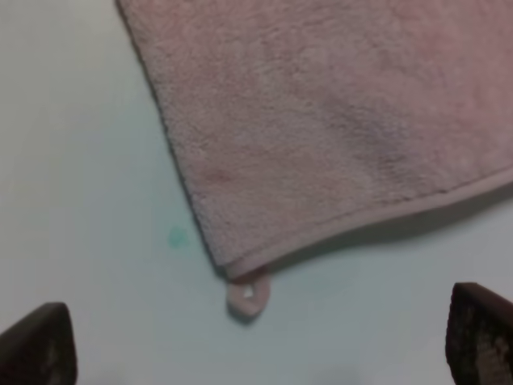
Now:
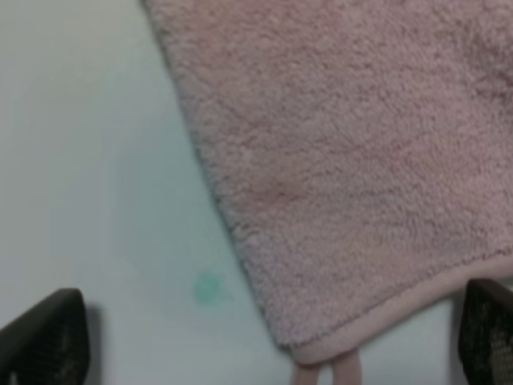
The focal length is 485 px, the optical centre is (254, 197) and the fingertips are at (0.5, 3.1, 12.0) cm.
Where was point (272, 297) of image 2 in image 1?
[212, 236]
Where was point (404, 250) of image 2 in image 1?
[290, 211]
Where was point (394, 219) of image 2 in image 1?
[285, 193]
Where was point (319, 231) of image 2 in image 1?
[241, 199]
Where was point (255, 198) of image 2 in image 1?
[206, 178]
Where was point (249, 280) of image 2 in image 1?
[200, 227]
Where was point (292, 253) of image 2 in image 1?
[224, 210]
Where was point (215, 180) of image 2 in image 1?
[183, 167]
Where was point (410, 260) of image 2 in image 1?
[294, 218]
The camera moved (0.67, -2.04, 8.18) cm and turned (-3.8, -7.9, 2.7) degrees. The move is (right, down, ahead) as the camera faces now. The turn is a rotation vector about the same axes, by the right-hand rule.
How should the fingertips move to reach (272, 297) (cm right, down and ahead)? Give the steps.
Same point in image 1: (212, 236)
Lens distortion: small
Without the rotation = (212, 236) rotated by (3.8, 7.9, -2.7) degrees = (280, 204)
Shift in y = 204 − 297 = -93 px
Pixels from centre = 204 − 197 = 7 px
Depth = (focal length × move down − pixels from centre × move ahead) ÷ shift = (485 × (-2.04) − 7 × 8.18) ÷ (-93) = (-989.4 − 57.26) ÷ (-93) = -1046.66 ÷ (-93) = 11.3 cm
Right of the camera = (x − centre x) × depth ÷ focal length = (272 − 254) × 11.3 ÷ 485 = 0.4 cm
Down from the camera = (y − centre y) × depth ÷ focal length = (297 − 197) × 11.3 ÷ 485 = 2.3 cm
From the fingertips = (right, down, depth) − fingertips = (0.4, 2.3, 11.3) − (0.5, 3.1, 12.0) = (-0.1, -0.8, -0.7) cm
Between the fingers? yes
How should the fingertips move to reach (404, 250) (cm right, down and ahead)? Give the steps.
Same point in image 1: (290, 211)
Lens distortion: small
Without the rotation = (290, 211) rotated by (3.8, 7.9, -2.7) degrees = (358, 175)
Shift in y = 175 − 250 = -75 px
Pixels from centre = 175 − 197 = -22 px
Depth = (focal length × move down − pixels from centre × move ahead) ÷ shift = (485 × (-2.04) − (-22) × 8.18) ÷ (-75) = (-989.4 − (-179.96)) ÷ (-75) = -809.44 ÷ (-75) = 10.8 cm
Right of the camera = (x − centre x) × depth ÷ focal length = (404 − 254) × 10.8 ÷ 485 = 3.3 cm
Down from the camera = (y − centre y) × depth ÷ focal length = (250 − 197) × 10.8 ÷ 485 = 1.2 cm
From the fingertips = (right, down, depth) − fingertips = (3.3, 1.2, 10.8) − (0.5, 3.1, 12.0) = (2.8, -1.9, -1.2) cm
Between the fingers? no
